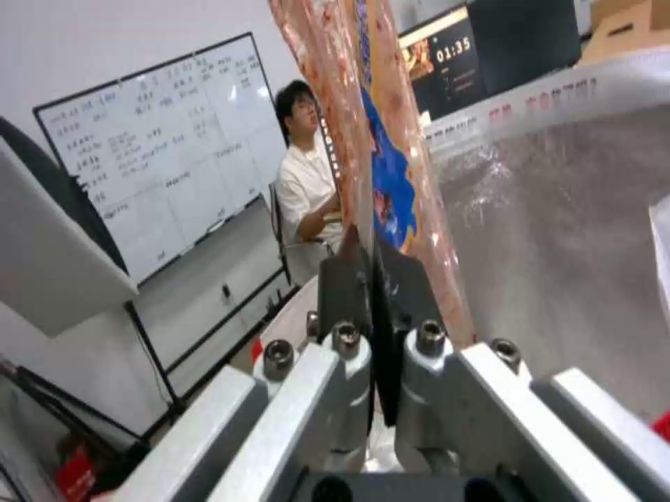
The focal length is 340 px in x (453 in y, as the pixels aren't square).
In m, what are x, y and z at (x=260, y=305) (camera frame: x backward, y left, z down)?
(-3.129, 0.670, 0.377)

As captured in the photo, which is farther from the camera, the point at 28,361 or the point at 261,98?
the point at 261,98

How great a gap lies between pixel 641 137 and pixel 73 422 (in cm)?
270.1

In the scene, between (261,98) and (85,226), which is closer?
(85,226)

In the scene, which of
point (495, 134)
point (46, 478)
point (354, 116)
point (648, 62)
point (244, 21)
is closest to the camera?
point (354, 116)

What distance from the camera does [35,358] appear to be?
2078mm

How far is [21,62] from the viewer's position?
6.852 feet

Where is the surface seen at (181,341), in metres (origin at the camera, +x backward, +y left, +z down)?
(-2.681, 1.206, 0.540)

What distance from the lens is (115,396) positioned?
7.765ft

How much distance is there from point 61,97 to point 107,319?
1.14 meters

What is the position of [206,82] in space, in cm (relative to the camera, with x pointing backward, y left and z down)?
(-277.7, 103.6, -103.4)

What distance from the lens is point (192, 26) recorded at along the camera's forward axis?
2759mm

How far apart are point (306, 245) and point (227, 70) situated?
1616 mm

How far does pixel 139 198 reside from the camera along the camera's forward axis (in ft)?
8.01

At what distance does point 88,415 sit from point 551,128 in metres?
2.78

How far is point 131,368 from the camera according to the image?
95.97 inches

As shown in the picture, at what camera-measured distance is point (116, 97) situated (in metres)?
2.35

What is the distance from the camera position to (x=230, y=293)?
2976mm

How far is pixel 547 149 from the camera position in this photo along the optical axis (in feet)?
0.97

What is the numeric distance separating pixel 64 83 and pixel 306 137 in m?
1.63

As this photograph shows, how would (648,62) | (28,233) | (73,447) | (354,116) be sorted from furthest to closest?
(73,447)
(28,233)
(648,62)
(354,116)

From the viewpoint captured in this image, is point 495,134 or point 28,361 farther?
point 28,361

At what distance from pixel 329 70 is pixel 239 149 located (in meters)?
3.03
